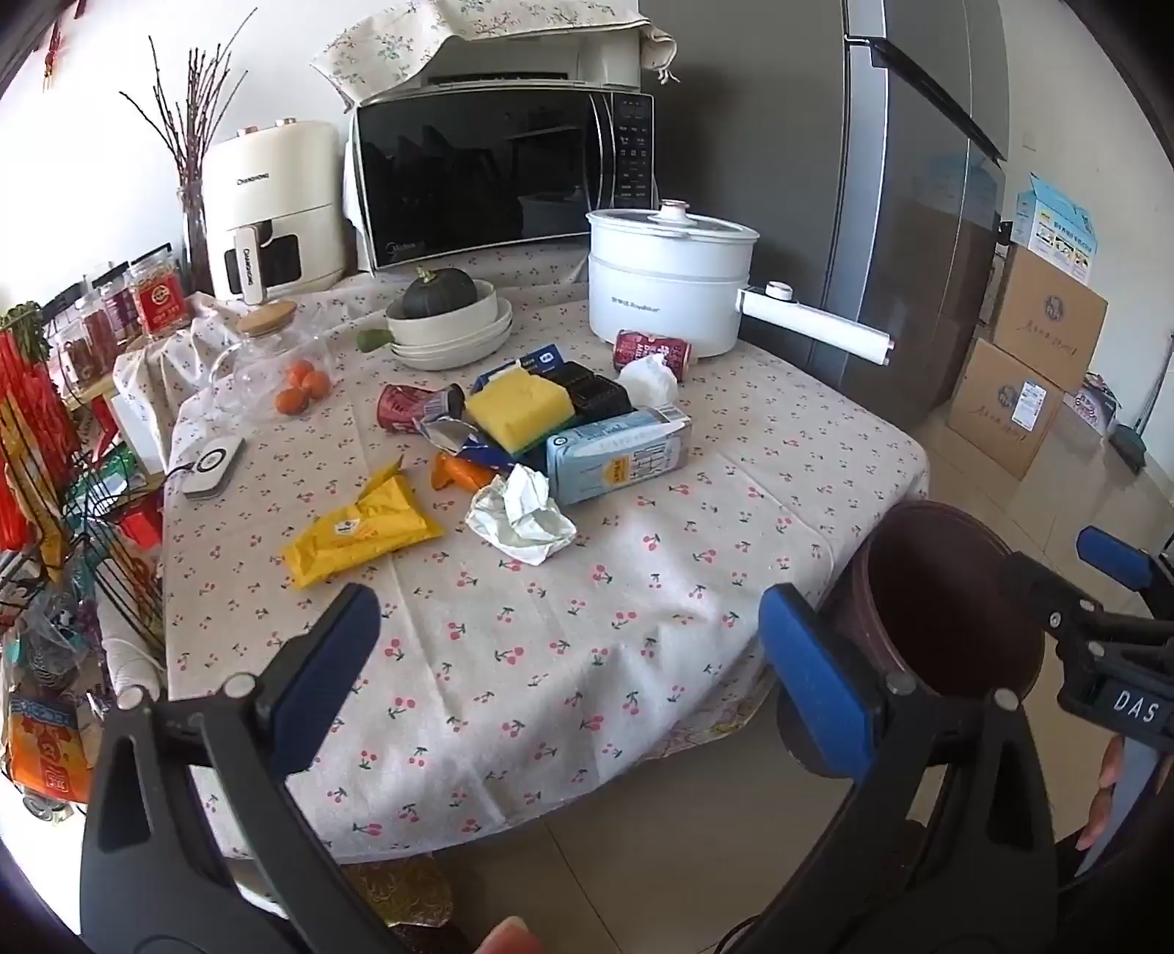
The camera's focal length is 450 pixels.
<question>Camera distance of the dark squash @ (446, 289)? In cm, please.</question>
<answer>52.4 centimetres</answer>
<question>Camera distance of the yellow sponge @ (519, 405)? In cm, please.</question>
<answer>34.4 centimetres</answer>
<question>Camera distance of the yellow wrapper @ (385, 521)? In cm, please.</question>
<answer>32.8 centimetres</answer>
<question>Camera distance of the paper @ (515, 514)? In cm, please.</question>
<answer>29.8 centimetres</answer>
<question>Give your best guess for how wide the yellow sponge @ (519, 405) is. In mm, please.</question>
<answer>67 millimetres</answer>
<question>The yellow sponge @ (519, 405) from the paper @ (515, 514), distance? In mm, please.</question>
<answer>91 millimetres</answer>
